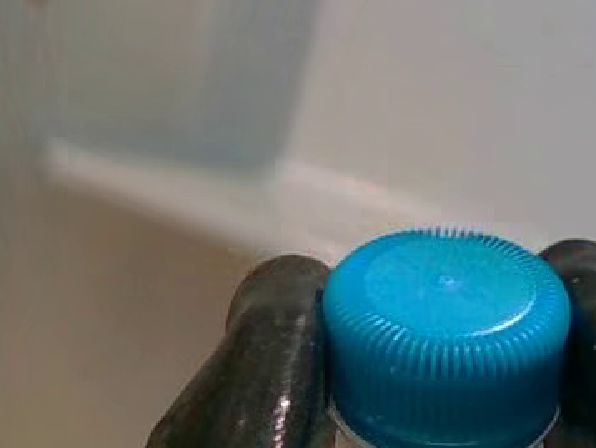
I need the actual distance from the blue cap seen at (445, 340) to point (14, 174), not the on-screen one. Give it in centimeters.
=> About 21.1 cm.
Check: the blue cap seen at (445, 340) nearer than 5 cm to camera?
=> no
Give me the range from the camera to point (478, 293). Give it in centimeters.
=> Roughly 7.7 cm from the viewpoint.
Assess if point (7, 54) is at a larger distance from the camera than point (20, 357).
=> no
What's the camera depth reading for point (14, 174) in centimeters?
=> Point (14, 174) sits about 24.6 cm away.
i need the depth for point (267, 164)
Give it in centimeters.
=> Its depth is about 26.6 cm.
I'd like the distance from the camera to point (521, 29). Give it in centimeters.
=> Estimated at 21.2 cm.
